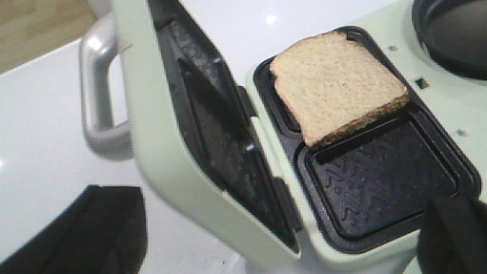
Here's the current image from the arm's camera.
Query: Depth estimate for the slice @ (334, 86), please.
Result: 45.9 centimeters, roughly.
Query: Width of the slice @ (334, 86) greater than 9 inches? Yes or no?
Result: No
